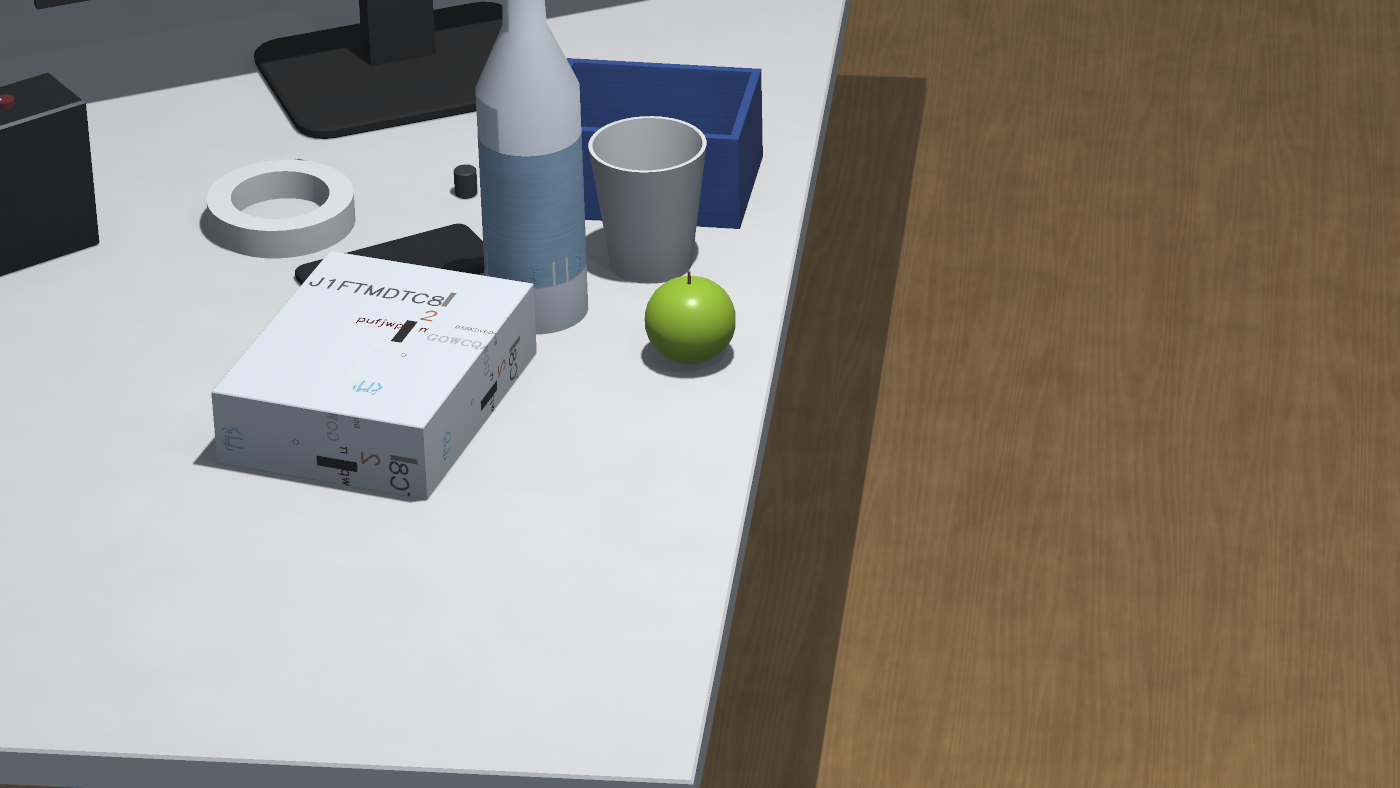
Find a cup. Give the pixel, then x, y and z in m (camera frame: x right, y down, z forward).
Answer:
(649,194), at (-0.037, -0.148, 3.730)

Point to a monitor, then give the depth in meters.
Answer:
(378,66), 4.073 meters

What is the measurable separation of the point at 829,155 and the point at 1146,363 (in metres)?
0.58

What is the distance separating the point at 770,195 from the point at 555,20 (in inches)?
13.87

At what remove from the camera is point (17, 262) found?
12.514 ft

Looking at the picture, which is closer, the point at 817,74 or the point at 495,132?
the point at 495,132

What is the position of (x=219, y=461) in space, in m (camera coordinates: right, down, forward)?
(-0.342, 0.048, 3.575)

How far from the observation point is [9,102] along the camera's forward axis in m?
3.78

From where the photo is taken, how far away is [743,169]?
12.625 feet

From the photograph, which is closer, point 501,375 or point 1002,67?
point 501,375

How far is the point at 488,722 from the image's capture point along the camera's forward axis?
10.805 ft

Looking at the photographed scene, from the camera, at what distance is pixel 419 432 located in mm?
3500

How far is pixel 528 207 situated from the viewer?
366.5 cm

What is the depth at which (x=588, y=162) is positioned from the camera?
3841 millimetres

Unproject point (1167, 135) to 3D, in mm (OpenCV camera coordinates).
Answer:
(543, -300, 5833)

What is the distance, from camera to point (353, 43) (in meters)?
4.11

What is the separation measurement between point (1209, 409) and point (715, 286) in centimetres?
173.4

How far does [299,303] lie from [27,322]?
236mm

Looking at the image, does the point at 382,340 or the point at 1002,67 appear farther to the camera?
the point at 1002,67
